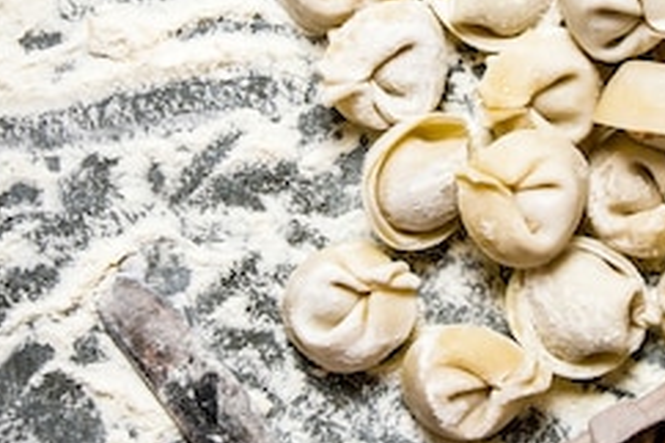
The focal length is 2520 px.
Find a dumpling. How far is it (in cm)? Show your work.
Location: (471, 381)
Opposite edges: (402, 381), (550, 381)
Span in pixels = 550 - 402 = 148 px
Real span ≈ 3.6 cm
Depth = focal length × real span / span in pixels = 2520 × 3.6 / 148 = 61.3 cm
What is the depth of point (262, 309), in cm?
64.0
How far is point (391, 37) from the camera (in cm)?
62.5
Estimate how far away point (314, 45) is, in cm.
64.4
